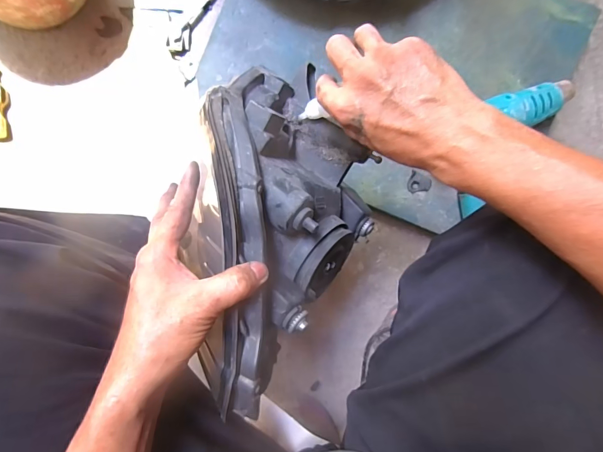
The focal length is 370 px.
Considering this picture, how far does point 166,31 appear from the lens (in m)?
0.62

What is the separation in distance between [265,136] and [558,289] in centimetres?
25.2

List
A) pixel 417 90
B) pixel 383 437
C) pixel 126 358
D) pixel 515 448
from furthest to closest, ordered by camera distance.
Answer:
pixel 383 437 > pixel 515 448 > pixel 417 90 > pixel 126 358

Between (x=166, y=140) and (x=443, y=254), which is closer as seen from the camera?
(x=443, y=254)

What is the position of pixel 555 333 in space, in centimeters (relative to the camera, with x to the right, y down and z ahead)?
(18.0, 7.7, 28.0)

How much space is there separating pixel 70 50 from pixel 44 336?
58.3 centimetres

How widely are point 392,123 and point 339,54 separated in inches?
2.86

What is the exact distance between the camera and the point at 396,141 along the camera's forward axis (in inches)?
11.26

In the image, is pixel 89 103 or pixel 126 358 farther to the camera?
pixel 89 103

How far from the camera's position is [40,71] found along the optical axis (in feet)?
1.97

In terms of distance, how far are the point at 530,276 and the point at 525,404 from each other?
9.8 centimetres

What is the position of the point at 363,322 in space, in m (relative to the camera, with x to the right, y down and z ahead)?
(0.110, 0.173, 0.675)

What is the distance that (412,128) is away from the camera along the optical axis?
0.906 ft

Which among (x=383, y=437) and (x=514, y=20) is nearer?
(x=383, y=437)

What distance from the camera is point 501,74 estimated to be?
636 mm

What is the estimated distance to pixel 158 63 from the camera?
0.63 metres

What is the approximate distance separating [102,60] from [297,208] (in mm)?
538

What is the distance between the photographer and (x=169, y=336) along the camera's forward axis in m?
0.24

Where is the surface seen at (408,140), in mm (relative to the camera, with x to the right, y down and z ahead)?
(78, -64, 282)

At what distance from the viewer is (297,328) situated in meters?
0.32

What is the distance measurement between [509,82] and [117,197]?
2.324ft

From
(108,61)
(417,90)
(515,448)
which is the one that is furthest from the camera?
(108,61)

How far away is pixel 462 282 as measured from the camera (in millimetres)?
323
